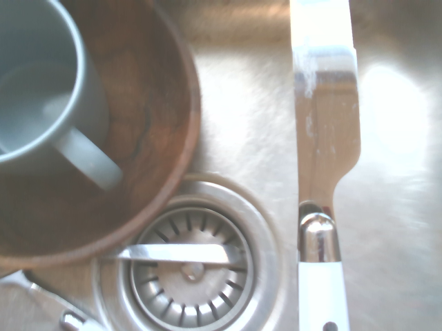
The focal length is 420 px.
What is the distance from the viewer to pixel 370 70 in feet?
0.97

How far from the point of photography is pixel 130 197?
0.27 m

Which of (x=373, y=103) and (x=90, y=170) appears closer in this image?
(x=90, y=170)

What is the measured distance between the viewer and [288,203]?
0.28 metres

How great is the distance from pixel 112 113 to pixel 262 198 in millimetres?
115

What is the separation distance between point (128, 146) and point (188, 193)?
0.164ft

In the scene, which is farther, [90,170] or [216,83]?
[216,83]

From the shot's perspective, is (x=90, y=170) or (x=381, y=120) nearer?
(x=90, y=170)

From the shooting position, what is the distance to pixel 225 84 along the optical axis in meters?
0.29

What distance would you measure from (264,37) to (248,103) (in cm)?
5.0

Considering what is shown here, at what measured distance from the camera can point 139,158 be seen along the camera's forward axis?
0.27 m

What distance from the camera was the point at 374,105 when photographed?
0.957ft

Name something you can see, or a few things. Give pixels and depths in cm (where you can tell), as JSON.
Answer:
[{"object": "drain strainer", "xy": [190, 265], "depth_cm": 26.6}, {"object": "knife", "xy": [322, 124]}]

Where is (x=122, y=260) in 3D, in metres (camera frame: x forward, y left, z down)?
(0.267, 0.063, 0.063)

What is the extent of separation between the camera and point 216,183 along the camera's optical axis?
279 millimetres

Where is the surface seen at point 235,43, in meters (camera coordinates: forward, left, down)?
(0.299, -0.009, -0.085)

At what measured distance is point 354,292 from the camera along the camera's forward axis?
26.7cm

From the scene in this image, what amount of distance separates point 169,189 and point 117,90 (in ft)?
0.31
